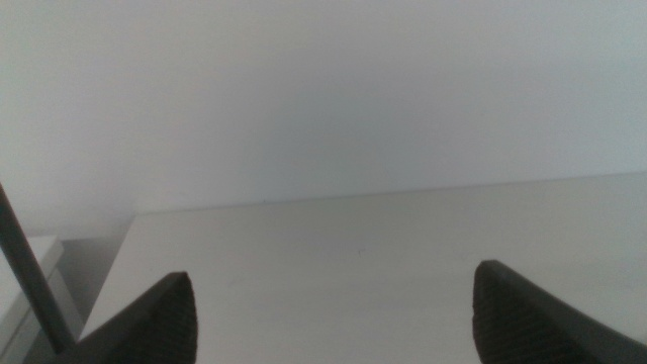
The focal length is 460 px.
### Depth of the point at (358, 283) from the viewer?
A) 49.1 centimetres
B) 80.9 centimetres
A)

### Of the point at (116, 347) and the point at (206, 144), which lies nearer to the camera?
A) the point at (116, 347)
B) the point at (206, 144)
A)

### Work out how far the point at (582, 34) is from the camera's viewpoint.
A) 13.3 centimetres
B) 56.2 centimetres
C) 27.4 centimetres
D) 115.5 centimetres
B)

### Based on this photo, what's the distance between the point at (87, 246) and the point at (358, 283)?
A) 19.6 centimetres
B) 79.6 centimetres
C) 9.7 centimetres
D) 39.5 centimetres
D)

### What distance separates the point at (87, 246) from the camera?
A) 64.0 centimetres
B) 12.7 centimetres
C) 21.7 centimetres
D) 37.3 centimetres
A)

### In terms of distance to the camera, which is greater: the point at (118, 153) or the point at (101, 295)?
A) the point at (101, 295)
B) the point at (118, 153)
B)

